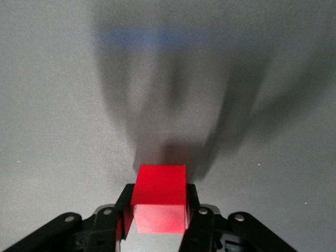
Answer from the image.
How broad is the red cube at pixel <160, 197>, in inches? about 1.4 in
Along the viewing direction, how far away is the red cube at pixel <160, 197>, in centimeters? about 13.2 cm
